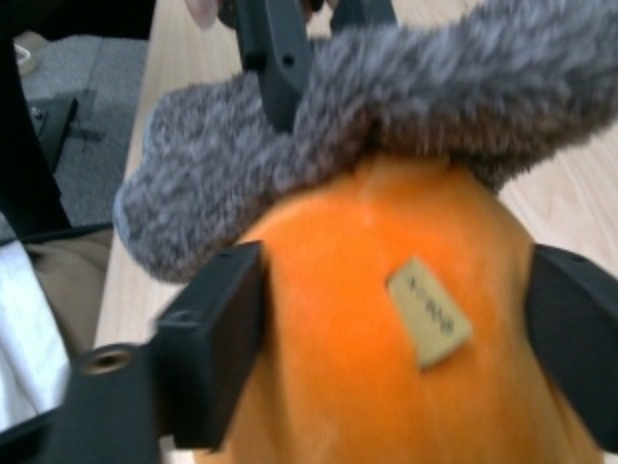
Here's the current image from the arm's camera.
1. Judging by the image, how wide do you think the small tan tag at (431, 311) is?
approximately 0.4 in
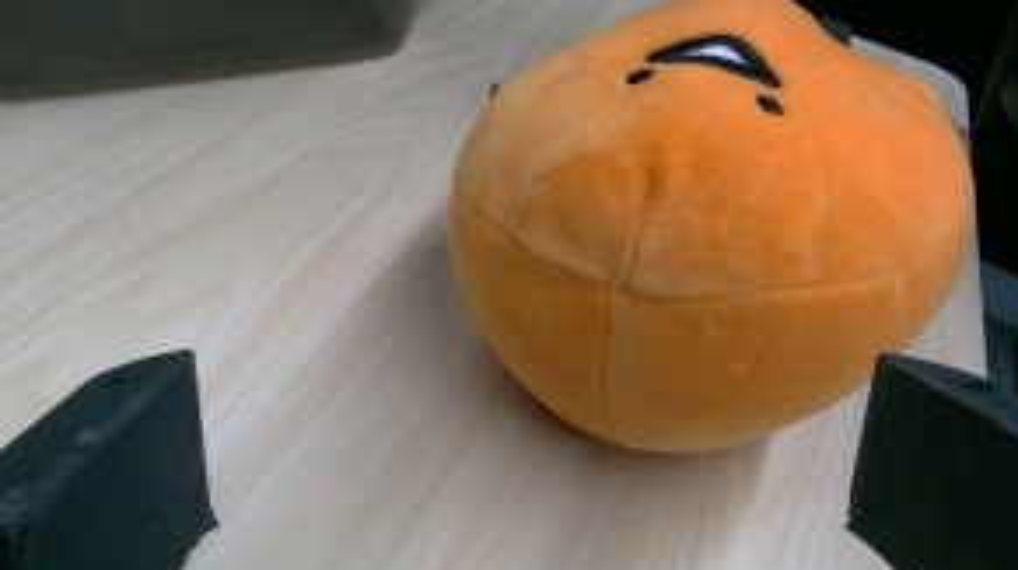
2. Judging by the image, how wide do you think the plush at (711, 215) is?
approximately 4.7 in
